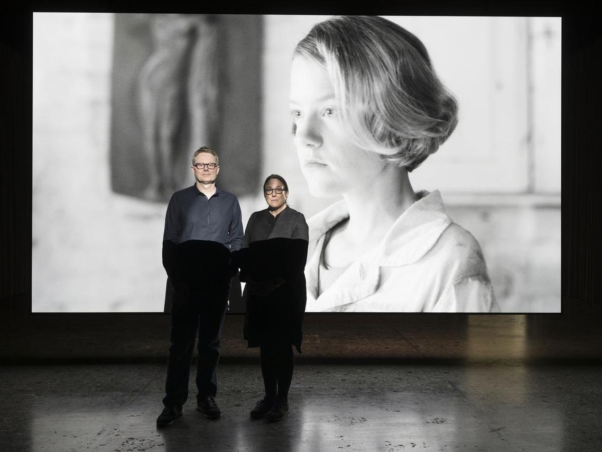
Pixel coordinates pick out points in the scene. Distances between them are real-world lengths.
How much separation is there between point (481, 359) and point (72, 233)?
386 cm

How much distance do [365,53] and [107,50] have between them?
236cm

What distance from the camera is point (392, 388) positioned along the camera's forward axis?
486cm

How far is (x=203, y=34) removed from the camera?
239 inches

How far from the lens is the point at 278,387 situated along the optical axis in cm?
411

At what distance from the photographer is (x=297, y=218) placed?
161 inches

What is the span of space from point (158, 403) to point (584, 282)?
27.0ft

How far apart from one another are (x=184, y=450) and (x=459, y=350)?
351 cm

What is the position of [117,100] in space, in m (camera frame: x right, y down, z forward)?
(-1.68, -1.14, 6.02)

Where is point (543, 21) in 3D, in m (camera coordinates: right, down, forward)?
(2.24, -1.89, 6.09)

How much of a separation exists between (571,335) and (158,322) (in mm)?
4770

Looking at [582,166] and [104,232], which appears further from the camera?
[582,166]

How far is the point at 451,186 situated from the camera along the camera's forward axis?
6067 millimetres

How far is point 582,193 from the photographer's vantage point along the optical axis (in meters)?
10.6

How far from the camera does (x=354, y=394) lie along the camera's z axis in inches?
185

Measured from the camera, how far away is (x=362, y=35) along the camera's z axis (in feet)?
19.9

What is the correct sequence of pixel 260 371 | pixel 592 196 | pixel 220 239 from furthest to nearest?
pixel 592 196 → pixel 260 371 → pixel 220 239

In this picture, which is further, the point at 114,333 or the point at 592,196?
the point at 592,196

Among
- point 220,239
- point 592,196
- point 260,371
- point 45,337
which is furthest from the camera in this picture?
point 592,196

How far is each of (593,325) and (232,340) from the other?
4.42 metres

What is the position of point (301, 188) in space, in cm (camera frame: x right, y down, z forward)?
(0, -35, 613)

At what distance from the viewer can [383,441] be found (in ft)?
12.0
